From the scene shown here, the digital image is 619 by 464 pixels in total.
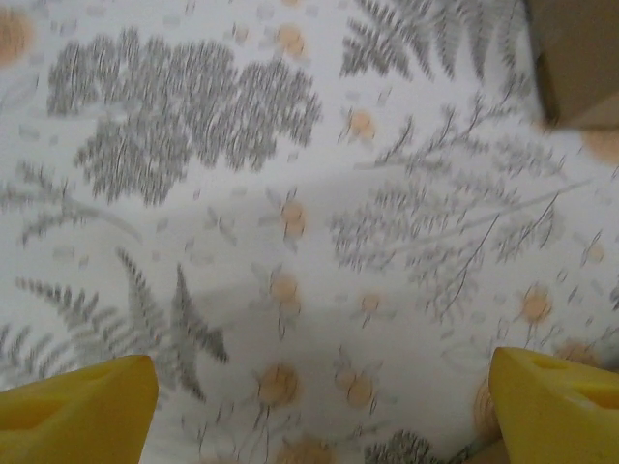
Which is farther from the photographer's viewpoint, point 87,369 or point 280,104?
point 280,104

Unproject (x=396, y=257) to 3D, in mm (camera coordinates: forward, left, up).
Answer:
(191, -42, -13)

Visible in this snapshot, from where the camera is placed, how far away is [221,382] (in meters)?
0.170

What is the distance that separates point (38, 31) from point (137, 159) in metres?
0.081

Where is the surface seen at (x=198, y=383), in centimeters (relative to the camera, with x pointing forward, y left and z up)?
(16.9, 5.1, -6.8)

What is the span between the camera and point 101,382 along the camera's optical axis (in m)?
0.076

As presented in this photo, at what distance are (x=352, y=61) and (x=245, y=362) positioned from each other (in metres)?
0.165

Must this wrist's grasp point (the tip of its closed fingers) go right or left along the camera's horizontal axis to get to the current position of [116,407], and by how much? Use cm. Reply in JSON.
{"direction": "left", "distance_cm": 4.3}

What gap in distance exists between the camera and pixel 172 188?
0.180 m

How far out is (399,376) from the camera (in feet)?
0.597

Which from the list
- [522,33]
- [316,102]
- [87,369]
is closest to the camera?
[87,369]

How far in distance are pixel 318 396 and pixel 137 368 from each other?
0.108 meters

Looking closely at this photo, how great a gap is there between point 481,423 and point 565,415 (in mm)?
139

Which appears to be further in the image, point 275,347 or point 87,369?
point 275,347

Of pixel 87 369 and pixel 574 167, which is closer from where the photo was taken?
pixel 87 369

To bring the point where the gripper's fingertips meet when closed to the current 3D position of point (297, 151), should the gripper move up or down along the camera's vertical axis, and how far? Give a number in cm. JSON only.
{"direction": "up", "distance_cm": 7.6}

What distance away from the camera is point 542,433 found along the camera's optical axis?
0.238 feet

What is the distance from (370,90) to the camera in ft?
0.667

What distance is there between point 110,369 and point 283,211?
11.6 cm

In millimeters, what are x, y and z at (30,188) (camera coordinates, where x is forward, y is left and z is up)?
(171, 130, 21)

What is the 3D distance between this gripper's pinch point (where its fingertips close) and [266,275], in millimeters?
91

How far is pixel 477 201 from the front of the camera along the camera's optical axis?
0.202 metres

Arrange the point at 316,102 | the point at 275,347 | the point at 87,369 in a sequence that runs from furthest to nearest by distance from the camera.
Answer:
the point at 316,102, the point at 275,347, the point at 87,369

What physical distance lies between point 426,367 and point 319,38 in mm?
181

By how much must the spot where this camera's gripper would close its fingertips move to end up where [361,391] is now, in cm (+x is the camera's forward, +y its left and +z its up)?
(8.5, -2.1, -4.1)

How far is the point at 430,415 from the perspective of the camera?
0.594 feet

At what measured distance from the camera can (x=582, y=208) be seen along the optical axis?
0.211 meters
